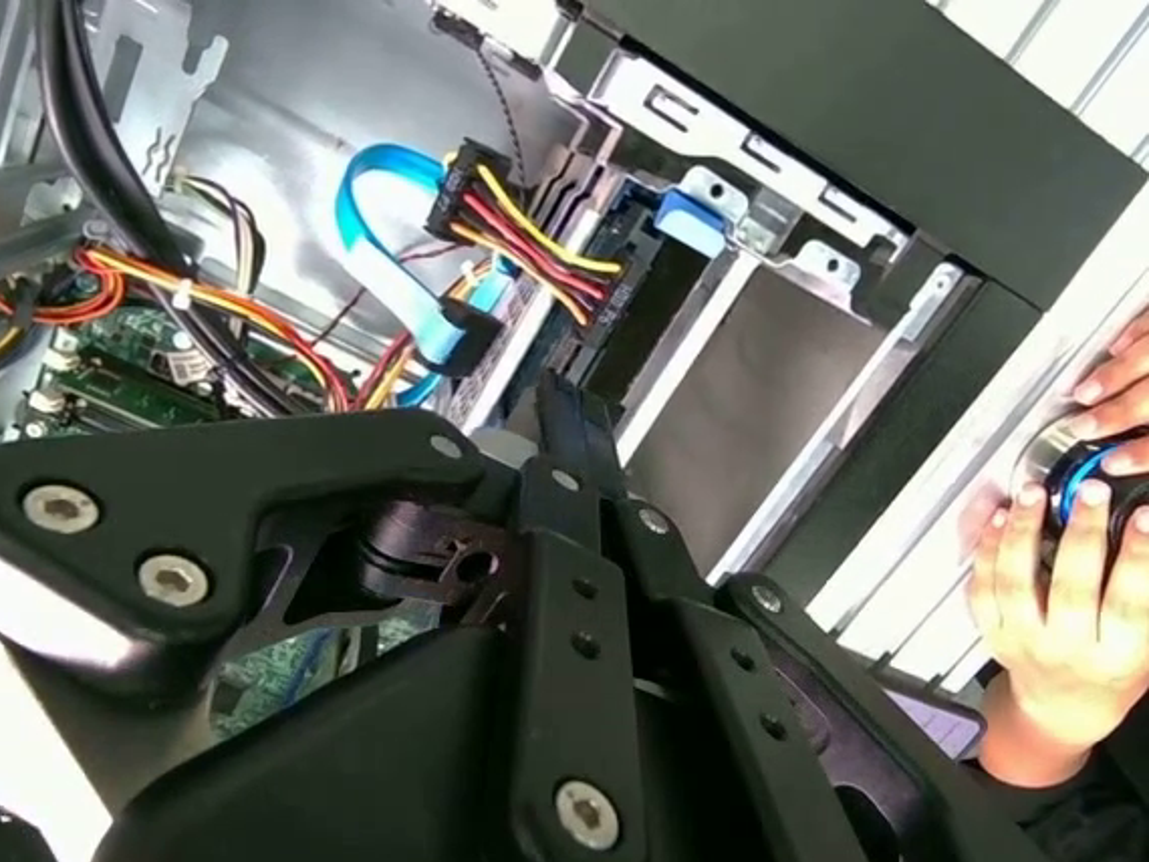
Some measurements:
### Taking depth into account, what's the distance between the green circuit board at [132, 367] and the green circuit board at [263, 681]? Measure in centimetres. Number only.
17.5

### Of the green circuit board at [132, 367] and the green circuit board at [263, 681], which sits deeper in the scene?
green circuit board at [263, 681]

